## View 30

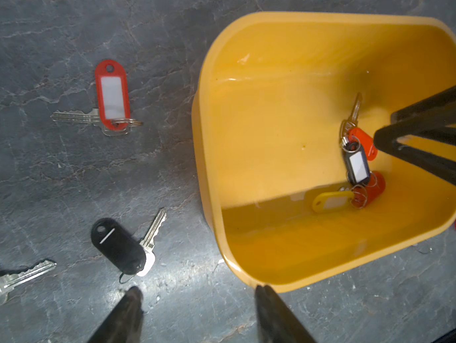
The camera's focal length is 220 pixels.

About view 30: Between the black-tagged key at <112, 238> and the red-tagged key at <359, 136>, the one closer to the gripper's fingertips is the black-tagged key.
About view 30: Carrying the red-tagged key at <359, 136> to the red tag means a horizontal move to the left in the frame.
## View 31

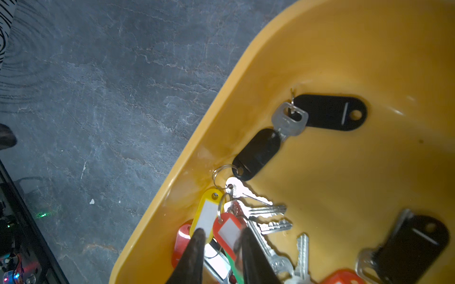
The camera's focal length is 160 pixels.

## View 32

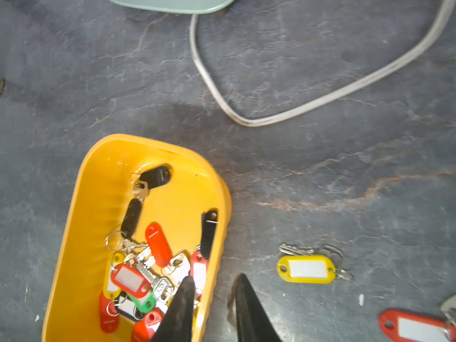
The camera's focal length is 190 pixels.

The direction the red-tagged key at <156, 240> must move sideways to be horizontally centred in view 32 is right.
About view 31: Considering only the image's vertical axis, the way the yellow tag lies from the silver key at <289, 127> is down.
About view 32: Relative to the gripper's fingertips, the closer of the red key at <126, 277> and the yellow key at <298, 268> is the yellow key.
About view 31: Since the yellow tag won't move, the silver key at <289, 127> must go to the left in the image to meet it.
